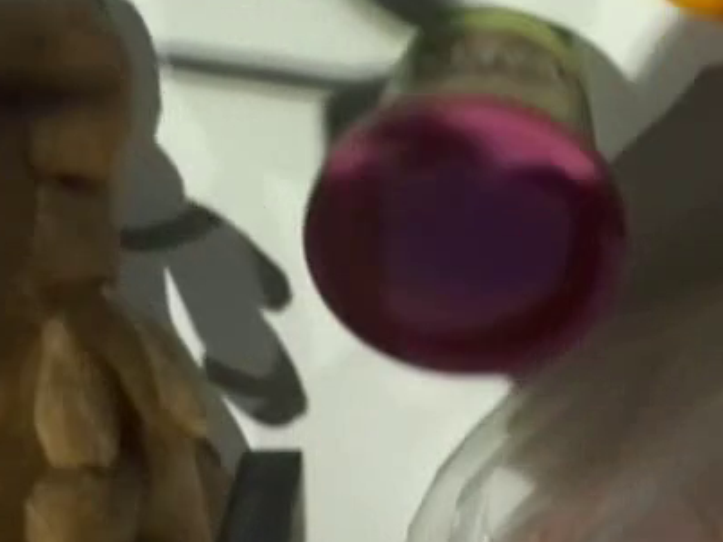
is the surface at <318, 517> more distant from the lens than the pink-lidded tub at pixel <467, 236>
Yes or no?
yes

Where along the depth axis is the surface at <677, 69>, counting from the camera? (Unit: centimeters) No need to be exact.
25

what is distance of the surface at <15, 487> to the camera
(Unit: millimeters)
241

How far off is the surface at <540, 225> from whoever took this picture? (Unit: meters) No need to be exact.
0.20

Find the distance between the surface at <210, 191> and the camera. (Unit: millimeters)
280

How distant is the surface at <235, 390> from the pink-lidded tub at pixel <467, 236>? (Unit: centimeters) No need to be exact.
12

